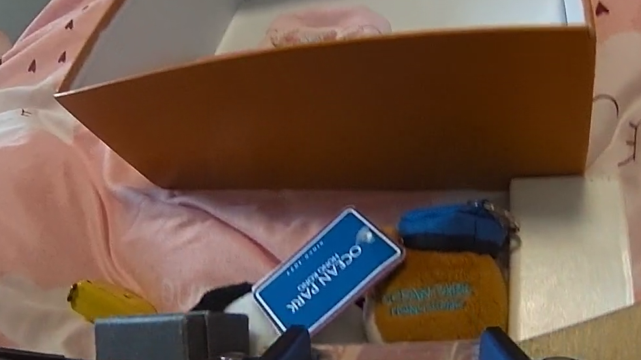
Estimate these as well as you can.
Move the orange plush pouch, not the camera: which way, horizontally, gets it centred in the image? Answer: left
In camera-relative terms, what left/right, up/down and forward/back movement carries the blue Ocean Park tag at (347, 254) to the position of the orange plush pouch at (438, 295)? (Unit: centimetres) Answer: 3.8 centimetres to the right / 1.6 centimetres down / 0.7 centimetres back
